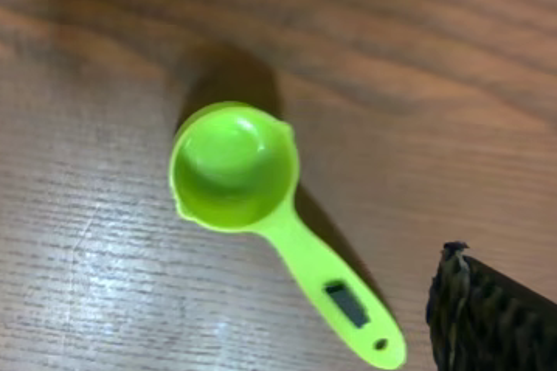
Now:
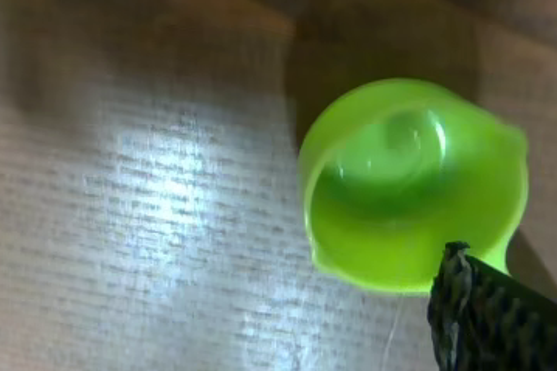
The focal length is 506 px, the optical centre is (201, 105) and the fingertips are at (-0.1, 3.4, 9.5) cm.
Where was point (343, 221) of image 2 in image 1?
[201, 194]
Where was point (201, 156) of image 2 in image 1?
[111, 159]
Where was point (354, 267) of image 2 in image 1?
[204, 218]
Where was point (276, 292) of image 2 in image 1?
[165, 255]
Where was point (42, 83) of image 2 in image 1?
[5, 112]
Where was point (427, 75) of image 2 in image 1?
[247, 100]
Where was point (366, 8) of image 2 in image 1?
[208, 60]
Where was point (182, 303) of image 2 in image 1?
[100, 269]
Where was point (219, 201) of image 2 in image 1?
[124, 190]
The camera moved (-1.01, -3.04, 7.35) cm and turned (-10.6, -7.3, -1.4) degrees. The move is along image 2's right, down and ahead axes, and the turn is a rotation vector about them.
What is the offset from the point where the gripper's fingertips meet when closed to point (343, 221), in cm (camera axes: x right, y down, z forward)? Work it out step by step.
In image 1: (201, 194)
Lens distortion: small
Corrected for the turn = (201, 194) rotated by (10.6, 7.3, 1.4) degrees = (264, 100)
Disparity in y = 100 - 221 = -121 px
Pixels from centre = 100 - 105 = -5 px
Depth = (focal length * move down - pixels from centre * move ahead) / disparity = (506 * (-3.04) - (-5) * 7.35) / (-121) = (-1538.24 - (-36.75)) / (-121) = -1501.49 / (-121) = 12.4 cm
Right of the camera = (x - centre x) * depth / focal length = (343 - 201) * 12.4 / 506 = 3.5 cm
Down from the camera = (y - centre y) * depth / focal length = (221 - 105) * 12.4 / 506 = 2.8 cm
From the fingertips = (right, down, depth) - fingertips = (3.5, 2.8, 12.4) - (-0.1, 3.4, 9.5) = (3.6, -0.6, 2.9) cm
Between the fingers? no
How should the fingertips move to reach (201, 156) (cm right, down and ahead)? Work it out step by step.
In image 1: (111, 159)
Lens distortion: small
Corrected for the turn = (111, 159) rotated by (10.6, 7.3, 1.4) degrees = (177, 63)
Disparity in y = 63 - 156 = -93 px
Pixels from centre = 63 - 105 = -42 px
Depth = (focal length * move down - pixels from centre * move ahead) / disparity = (506 * (-3.04) - (-42) * 7.35) / (-93) = (-1538.24 - (-308.7)) / (-93) = -1229.54 / (-93) = 13.2 cm
Right of the camera = (x - centre x) * depth / focal length = (201 - 201) * 13.2 / 506 = 0.0 cm
Down from the camera = (y - centre y) * depth / focal length = (156 - 105) * 13.2 / 506 = 1.3 cm
From the fingertips = (right, down, depth) - fingertips = (0.0, 1.3, 13.2) - (-0.1, 3.4, 9.5) = (0.1, -2.1, 3.7) cm
Between the fingers? no
